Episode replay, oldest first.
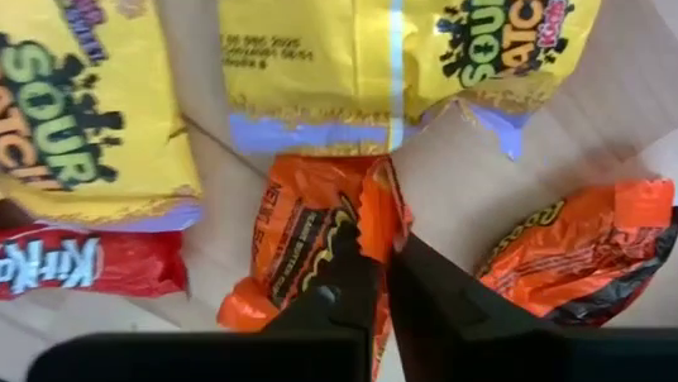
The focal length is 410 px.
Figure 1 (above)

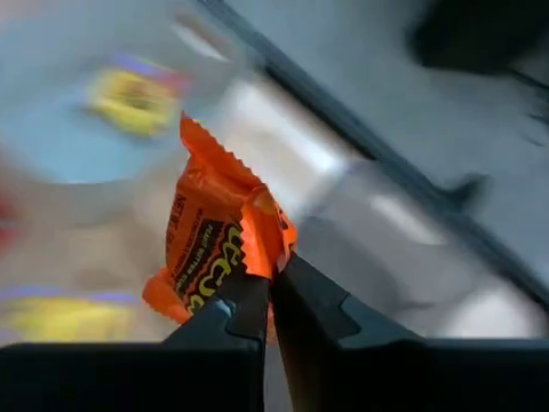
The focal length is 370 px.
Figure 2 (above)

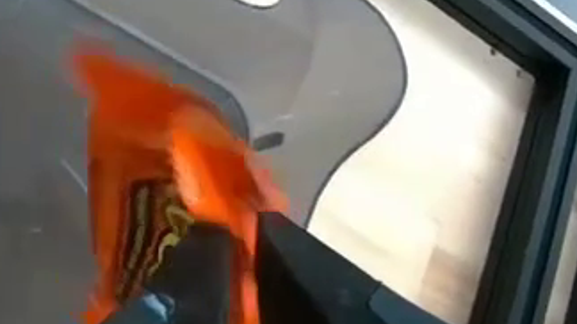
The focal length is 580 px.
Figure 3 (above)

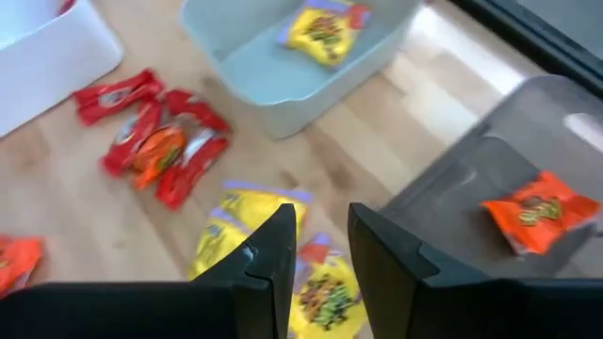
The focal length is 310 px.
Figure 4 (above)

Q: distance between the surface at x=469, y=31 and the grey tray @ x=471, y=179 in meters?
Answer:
Approximately 0.173 m.
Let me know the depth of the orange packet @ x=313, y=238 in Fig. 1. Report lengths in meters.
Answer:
Its depth is about 0.103 m.
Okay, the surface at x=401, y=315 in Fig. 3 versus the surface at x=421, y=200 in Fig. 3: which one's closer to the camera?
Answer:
The surface at x=401, y=315 in Fig. 3 is the nearer one.
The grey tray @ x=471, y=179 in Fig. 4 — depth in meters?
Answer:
0.280 m from the camera.
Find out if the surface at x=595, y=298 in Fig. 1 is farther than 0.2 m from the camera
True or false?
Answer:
False.
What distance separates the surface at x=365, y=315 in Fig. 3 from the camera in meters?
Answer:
The camera is 0.070 m from the surface at x=365, y=315 in Fig. 3.
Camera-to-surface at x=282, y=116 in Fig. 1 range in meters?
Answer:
Its depth is about 0.088 m.
